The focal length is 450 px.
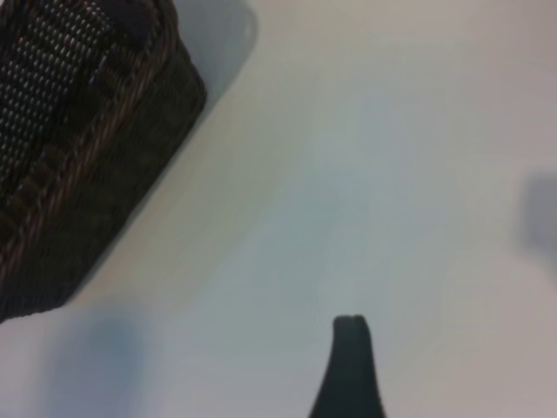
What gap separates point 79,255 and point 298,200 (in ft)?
0.65

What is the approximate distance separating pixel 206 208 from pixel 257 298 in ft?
0.33

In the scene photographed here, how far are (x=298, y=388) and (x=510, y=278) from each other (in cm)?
15.9

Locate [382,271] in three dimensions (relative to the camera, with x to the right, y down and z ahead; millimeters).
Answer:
(72, 51, 317)

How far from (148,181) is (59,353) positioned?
0.18 meters

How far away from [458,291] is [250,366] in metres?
0.16

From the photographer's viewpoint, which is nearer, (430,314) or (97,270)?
(430,314)

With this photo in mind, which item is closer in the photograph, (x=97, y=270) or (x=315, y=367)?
(x=315, y=367)

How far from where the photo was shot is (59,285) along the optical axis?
0.39m

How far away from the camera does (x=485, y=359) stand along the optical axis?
27.1cm

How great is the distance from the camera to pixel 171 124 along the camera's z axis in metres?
0.39

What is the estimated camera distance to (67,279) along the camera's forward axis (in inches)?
15.65

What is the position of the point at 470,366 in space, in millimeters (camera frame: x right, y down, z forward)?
(115, 101, 273)

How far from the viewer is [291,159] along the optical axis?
38.3 cm

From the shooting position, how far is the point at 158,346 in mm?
377

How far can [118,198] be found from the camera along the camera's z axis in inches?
15.31

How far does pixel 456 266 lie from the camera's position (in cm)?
29.8

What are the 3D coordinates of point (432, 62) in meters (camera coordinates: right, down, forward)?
(0.120, -0.109, 0.356)

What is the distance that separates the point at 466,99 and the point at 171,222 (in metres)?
0.27

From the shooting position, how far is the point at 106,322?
0.41 metres
